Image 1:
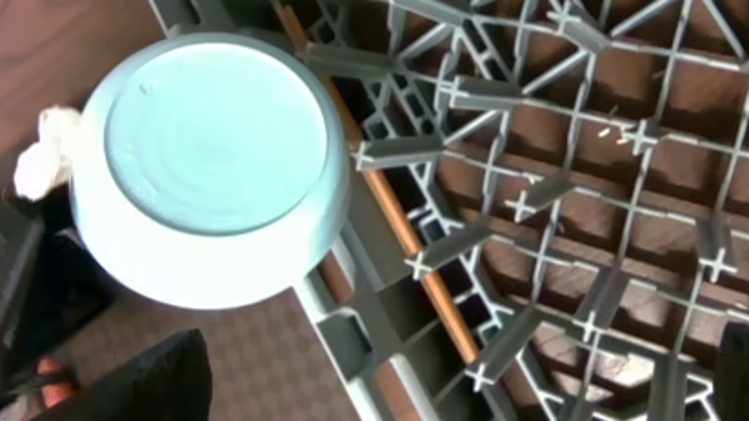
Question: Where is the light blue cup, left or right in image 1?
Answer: left

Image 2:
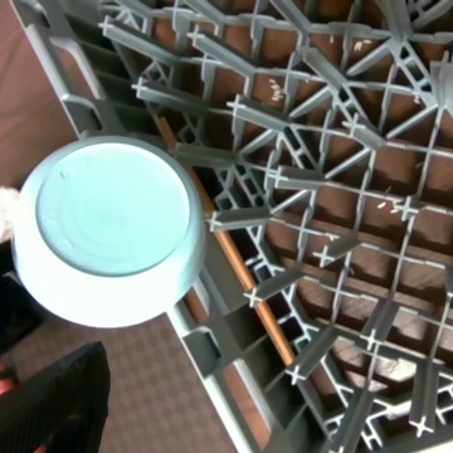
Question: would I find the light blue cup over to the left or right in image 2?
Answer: left

